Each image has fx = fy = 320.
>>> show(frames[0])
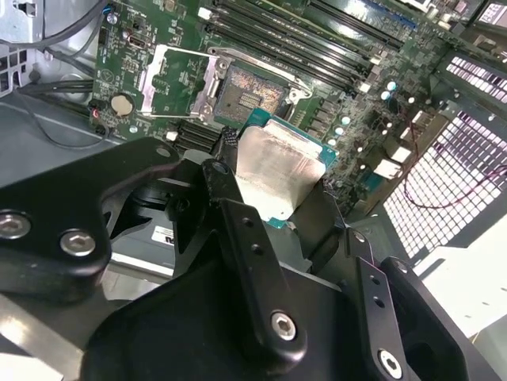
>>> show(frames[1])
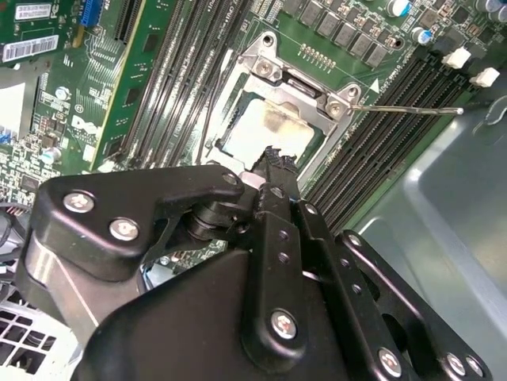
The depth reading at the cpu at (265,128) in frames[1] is 0.185 m.
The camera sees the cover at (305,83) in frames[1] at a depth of 0.175 m.
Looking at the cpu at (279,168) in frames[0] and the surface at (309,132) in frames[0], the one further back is the surface at (309,132) in frames[0].
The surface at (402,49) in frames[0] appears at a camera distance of 0.271 m.
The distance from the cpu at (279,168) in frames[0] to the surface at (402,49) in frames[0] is 0.207 m.
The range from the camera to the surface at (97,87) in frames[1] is 0.182 m.
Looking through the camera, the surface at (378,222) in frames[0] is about 0.312 m away.
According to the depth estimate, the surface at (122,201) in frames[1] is 0.076 m from the camera.
